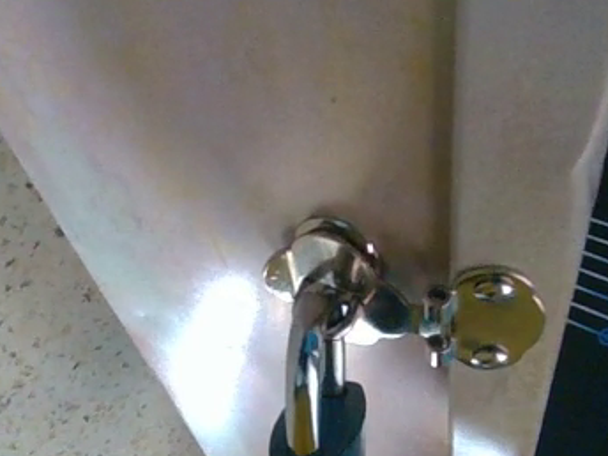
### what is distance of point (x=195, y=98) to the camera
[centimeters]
9 cm.

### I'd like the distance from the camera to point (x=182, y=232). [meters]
0.11 m.

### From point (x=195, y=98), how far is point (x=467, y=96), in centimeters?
3 cm.

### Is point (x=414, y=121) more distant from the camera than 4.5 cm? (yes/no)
Yes.

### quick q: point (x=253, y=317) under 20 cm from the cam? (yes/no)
Yes.

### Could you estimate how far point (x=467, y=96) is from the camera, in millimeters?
68 mm.

